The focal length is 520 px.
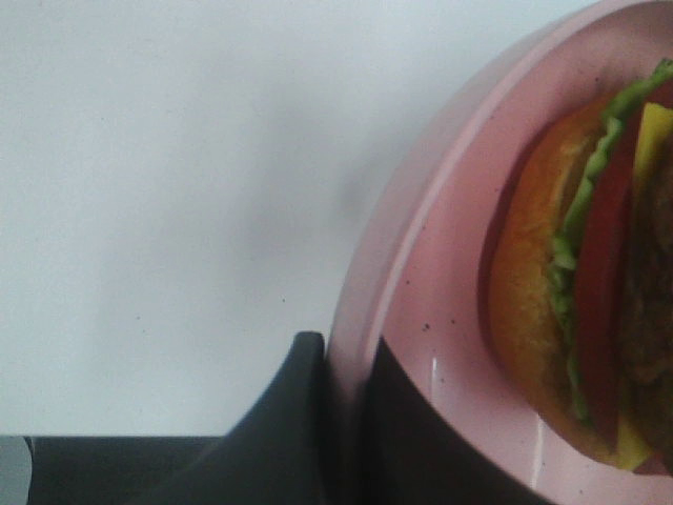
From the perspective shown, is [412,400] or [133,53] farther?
[133,53]

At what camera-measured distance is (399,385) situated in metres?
0.089

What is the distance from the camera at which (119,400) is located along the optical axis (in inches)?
9.20

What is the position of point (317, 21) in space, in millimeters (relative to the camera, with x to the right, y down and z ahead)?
(-10, -109, 271)

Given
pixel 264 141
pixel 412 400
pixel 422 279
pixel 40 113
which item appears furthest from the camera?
pixel 264 141

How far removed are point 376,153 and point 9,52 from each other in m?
0.172

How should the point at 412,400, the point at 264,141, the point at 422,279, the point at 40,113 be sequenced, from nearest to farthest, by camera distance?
1. the point at 412,400
2. the point at 422,279
3. the point at 40,113
4. the point at 264,141

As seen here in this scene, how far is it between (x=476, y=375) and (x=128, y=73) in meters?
0.191

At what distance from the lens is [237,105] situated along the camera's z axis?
0.834ft

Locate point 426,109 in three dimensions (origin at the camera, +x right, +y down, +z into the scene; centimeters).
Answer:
(5.1, -7.0, 30.0)

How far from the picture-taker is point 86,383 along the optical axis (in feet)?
0.747

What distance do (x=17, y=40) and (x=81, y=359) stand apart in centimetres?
13.4

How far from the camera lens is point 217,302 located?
25.2cm

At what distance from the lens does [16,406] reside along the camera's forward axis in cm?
21.6

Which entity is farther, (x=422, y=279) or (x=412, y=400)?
(x=422, y=279)

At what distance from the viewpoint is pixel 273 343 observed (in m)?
0.264

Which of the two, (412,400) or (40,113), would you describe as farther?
(40,113)

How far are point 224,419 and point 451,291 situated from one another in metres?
0.157

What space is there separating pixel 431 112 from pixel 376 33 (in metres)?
0.053

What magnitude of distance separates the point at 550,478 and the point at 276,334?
0.470ft

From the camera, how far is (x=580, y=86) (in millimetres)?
147

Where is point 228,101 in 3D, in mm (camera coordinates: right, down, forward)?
(-52, -63, 252)

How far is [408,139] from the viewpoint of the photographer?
0.295 metres
